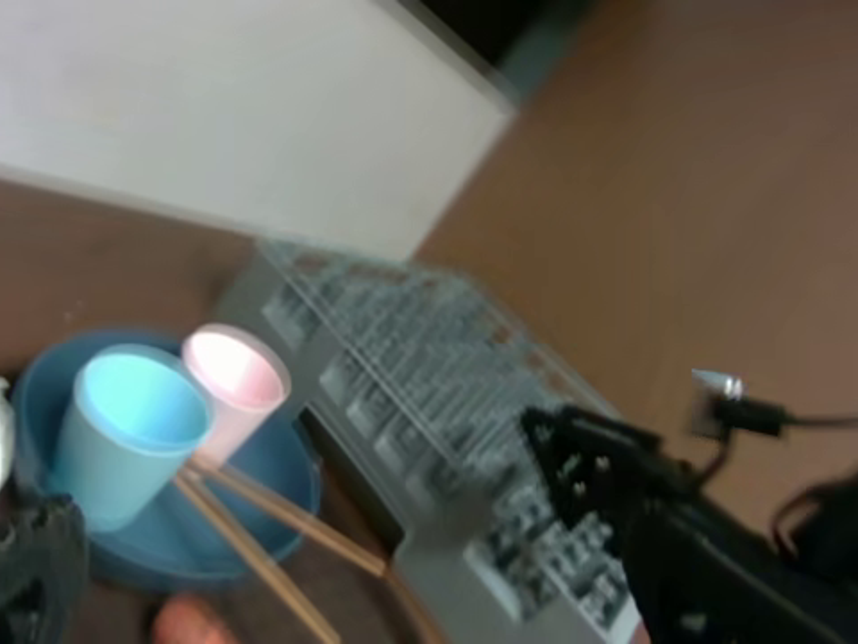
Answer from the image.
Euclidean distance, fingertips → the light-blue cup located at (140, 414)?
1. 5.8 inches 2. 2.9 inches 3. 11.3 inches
3
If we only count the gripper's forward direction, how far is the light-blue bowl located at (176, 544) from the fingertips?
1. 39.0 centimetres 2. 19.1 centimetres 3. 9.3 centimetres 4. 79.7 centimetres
2
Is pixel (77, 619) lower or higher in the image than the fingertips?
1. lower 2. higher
1
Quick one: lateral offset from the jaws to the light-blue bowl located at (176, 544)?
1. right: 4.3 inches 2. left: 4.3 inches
2
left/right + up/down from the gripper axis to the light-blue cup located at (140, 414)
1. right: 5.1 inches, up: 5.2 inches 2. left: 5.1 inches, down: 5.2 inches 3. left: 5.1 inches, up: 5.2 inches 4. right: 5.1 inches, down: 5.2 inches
2
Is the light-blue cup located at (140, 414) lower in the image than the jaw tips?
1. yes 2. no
2
